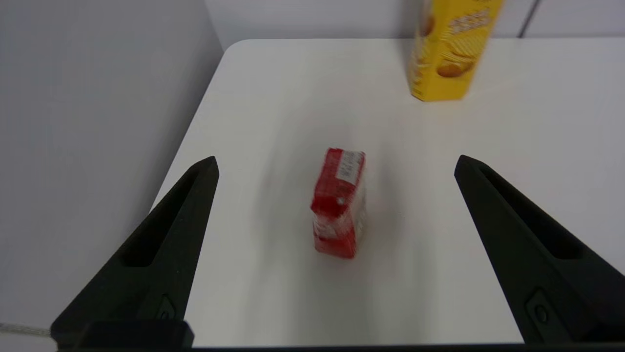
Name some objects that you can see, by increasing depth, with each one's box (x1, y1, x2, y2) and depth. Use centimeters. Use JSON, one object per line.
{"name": "red and white box", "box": [311, 149, 366, 259], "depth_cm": 19.3}
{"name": "yellow box", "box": [409, 0, 503, 101], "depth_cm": 27.8}

